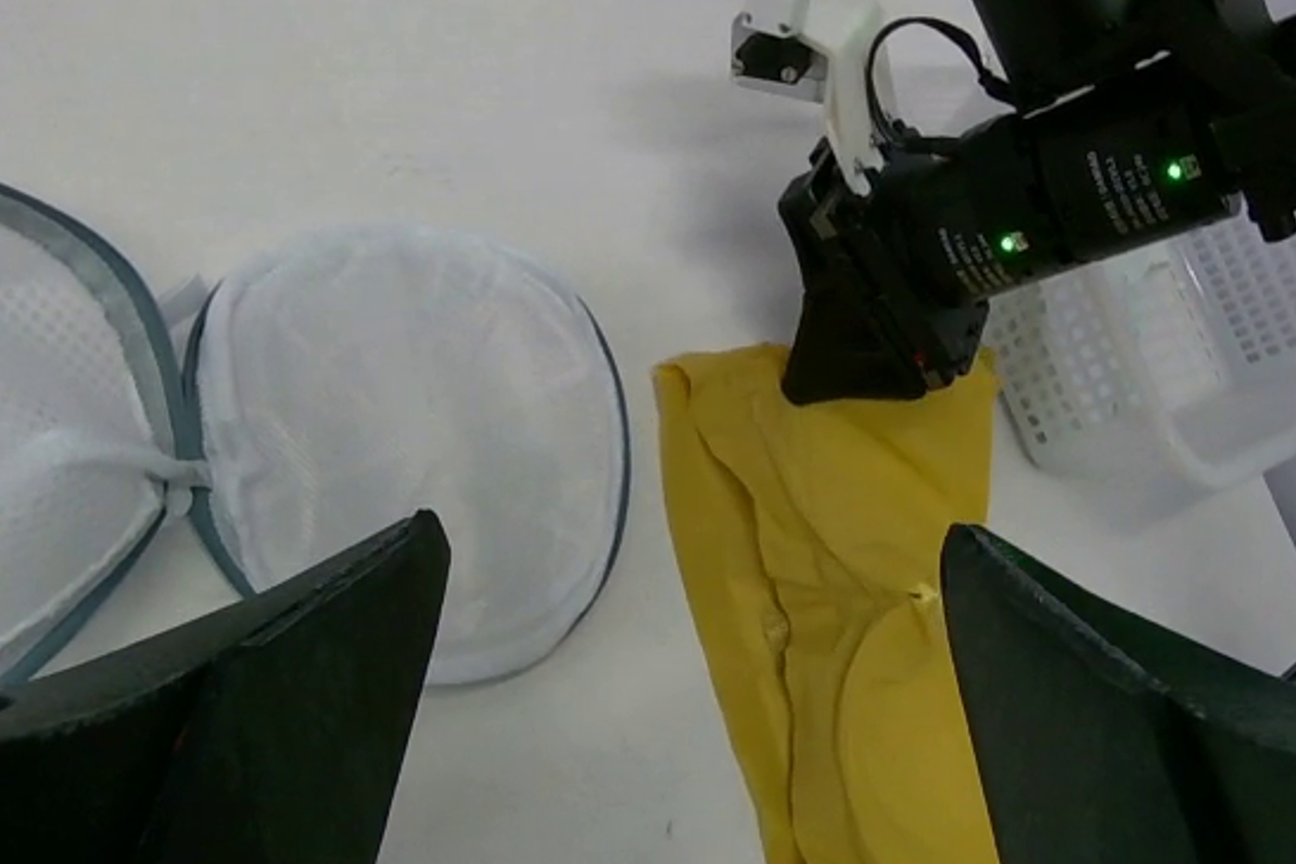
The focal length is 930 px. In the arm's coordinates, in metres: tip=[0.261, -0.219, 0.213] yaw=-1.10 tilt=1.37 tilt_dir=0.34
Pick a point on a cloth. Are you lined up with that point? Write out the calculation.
Cloth: at (812, 516)
Where the gripper would land, going straight down: (368, 702)
Error right in the image ≈ 0.163 m
Error up in the image ≈ 0.092 m
Image right, in the arm's axes = (cos(yaw), sin(yaw)) = (cos(-1.10), sin(-1.10)) = (0.454, -0.891)
Image up, in the arm's axes = (-sin(yaw), cos(yaw)) = (0.891, 0.454)
Move = error right × image right + error up × image up = 0.163 × (0.454, -0.891) + 0.092 × (0.891, 0.454) = (0.156, -0.103) m
Target = tip + move = (0.261, -0.219) + (0.156, -0.103) = (0.417, -0.322) m
Length of the move = √(0.156² + (-0.103)²) = 0.187 m
Lined up (within 0.02 m)? 0.187 ≥ 0.02, so no
